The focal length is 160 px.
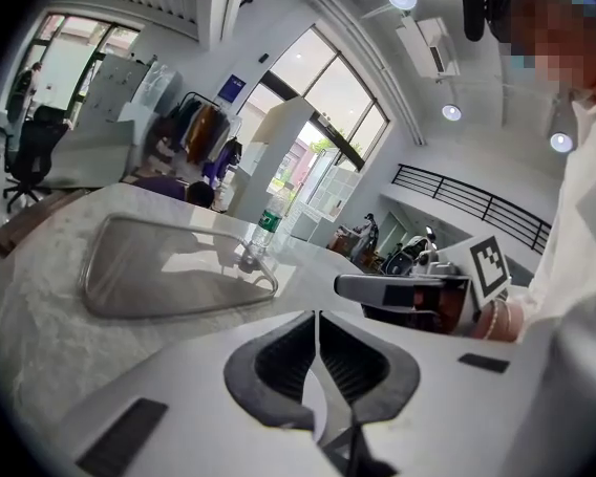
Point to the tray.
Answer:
[167,272]

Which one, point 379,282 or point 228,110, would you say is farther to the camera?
point 228,110

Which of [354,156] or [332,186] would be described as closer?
[332,186]

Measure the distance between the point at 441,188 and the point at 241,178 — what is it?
16.604 feet

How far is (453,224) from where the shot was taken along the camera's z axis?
9.460 ft

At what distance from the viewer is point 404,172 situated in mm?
4287

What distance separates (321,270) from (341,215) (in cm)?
267.4

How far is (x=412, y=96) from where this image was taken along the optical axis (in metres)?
3.029

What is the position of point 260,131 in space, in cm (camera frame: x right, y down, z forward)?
(-56.5, -152.9, 198.9)

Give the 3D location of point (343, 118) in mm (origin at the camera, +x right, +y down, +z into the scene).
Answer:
(1114, -3079, 3324)

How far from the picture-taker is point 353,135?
142.95 inches

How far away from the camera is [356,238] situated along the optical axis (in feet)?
13.413

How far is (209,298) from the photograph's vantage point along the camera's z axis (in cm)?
25.1

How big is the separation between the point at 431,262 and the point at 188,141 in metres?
2.722

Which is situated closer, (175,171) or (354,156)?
(175,171)

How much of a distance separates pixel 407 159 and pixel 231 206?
5.543 m

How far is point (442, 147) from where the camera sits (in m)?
3.339

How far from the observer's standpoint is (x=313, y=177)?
13.291 feet
